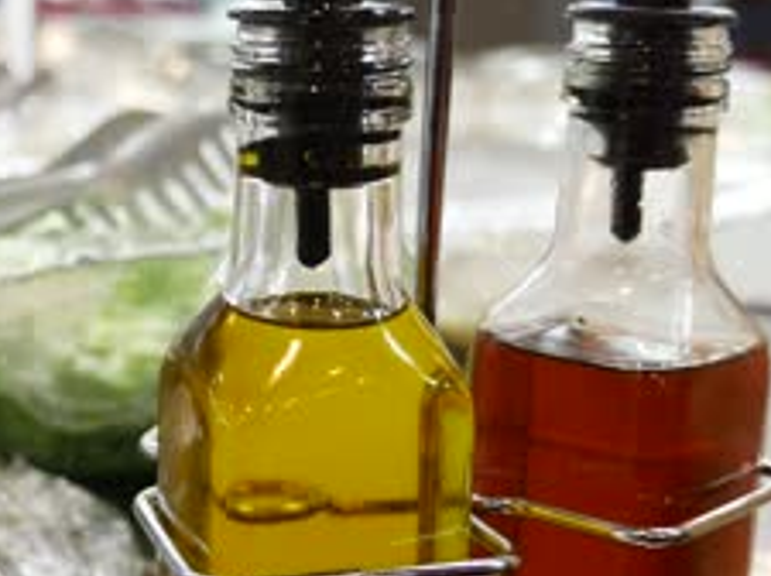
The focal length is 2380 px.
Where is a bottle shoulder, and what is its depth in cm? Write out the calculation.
Pixel: (316, 348)
Endpoints: (176, 341), (454, 358)
Apparent size = sqrt((454 - 176)**2 + (358 - 341)**2) = 279 px
True size ~ 4.9 cm
Distance = focal length * true size / apparent size = 2380 * 4.9 / 279 = 41.8 cm
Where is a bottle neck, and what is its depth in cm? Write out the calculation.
Pixel: (323, 282)
Endpoints: (227, 258), (399, 255)
Apparent size = sqrt((399 - 227)**2 + (258 - 255)**2) = 172 px
True size ~ 3.1 cm
Distance = focal length * true size / apparent size = 2380 * 3.1 / 172 = 42.9 cm
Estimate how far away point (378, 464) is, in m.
0.41
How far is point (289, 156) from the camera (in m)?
0.41
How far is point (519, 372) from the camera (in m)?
0.44
